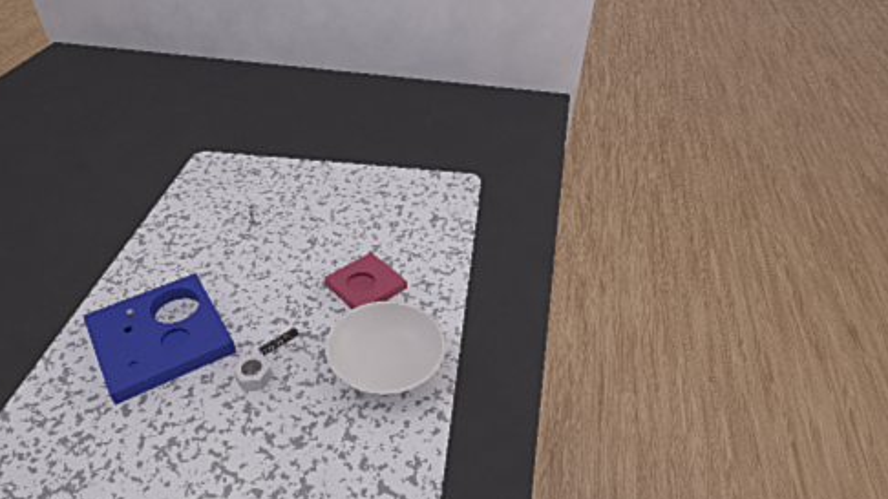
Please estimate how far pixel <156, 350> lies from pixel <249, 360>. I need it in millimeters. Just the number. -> 97
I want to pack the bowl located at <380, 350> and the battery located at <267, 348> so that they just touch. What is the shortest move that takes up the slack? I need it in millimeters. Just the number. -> 44
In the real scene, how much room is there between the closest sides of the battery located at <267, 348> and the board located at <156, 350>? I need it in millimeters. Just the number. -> 23
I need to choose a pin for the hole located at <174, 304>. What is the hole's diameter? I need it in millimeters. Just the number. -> 52
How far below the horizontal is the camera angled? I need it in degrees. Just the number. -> 41
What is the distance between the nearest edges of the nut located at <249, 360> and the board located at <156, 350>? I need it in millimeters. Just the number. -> 23
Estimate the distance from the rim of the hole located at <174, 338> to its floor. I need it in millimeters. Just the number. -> 5
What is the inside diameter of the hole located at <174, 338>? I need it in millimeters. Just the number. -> 29
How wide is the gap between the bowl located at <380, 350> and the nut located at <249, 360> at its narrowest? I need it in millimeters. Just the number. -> 56
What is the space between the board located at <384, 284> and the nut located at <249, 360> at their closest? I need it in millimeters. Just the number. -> 113
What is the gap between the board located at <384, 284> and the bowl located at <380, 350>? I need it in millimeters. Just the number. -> 16
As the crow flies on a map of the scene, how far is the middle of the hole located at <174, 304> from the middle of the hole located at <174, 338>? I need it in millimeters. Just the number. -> 49
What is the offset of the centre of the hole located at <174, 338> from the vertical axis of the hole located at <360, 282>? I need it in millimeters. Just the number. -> 205
